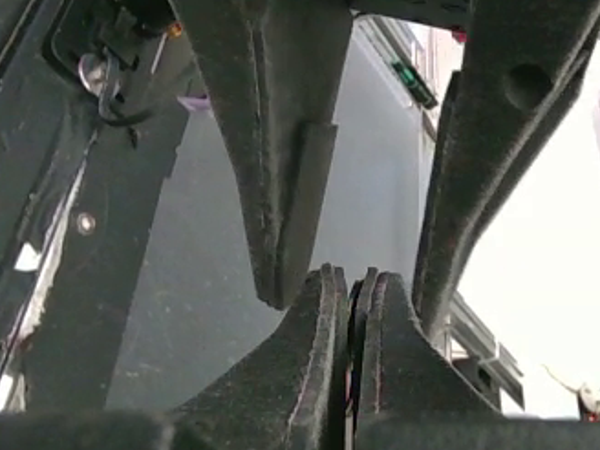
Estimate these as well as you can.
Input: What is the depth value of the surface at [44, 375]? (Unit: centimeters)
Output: approximately 38cm
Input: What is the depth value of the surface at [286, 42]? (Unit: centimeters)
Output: approximately 14cm
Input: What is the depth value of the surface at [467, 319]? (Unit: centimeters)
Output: approximately 90cm
